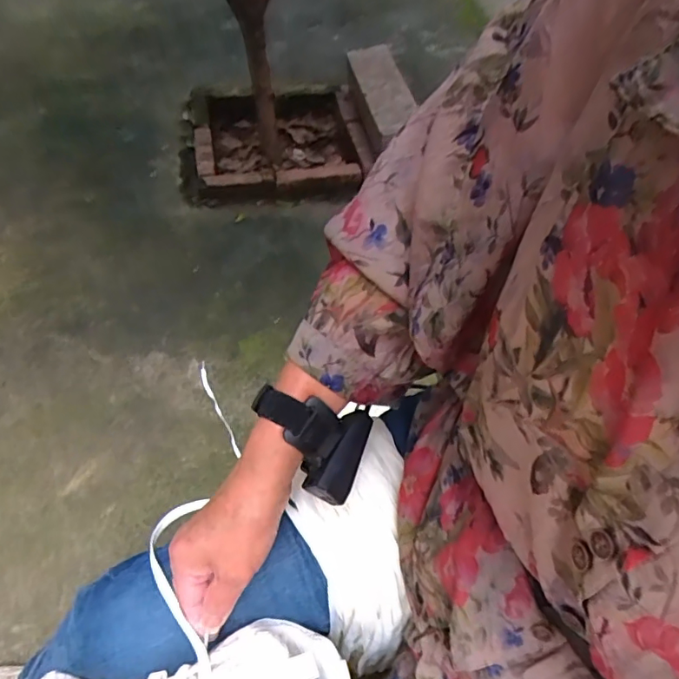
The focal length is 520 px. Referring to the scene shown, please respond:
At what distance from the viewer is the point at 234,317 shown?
1168mm

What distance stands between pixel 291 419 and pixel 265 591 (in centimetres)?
15.6

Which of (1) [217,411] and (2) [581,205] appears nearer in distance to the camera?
(2) [581,205]

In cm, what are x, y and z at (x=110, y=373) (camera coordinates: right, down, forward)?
(-45.2, 6.9, 101.2)

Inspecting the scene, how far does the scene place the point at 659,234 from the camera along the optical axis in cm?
18.0

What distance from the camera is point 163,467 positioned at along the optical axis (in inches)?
36.34

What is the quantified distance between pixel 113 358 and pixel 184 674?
81.0cm

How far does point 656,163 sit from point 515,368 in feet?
0.298

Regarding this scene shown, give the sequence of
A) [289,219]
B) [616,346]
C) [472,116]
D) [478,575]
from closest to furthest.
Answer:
[616,346], [472,116], [478,575], [289,219]

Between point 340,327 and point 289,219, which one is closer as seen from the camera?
point 340,327

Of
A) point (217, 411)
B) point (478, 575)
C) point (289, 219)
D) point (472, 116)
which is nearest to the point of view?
point (472, 116)

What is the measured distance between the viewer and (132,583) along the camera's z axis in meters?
0.392

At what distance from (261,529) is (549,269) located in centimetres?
23.4

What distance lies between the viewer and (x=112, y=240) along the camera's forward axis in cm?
128.5

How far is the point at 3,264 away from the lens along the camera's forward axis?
3.879 feet

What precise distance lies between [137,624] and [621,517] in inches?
13.54

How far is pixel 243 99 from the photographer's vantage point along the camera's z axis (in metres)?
1.743

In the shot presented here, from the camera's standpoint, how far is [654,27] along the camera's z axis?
18.7cm

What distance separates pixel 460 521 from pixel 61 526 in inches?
28.63

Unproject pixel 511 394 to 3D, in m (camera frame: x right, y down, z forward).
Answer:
(0.078, 0.025, 0.236)

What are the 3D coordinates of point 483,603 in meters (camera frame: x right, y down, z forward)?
(0.088, 0.163, 0.310)

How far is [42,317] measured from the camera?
1.105 meters

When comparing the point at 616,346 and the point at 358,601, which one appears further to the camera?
the point at 358,601
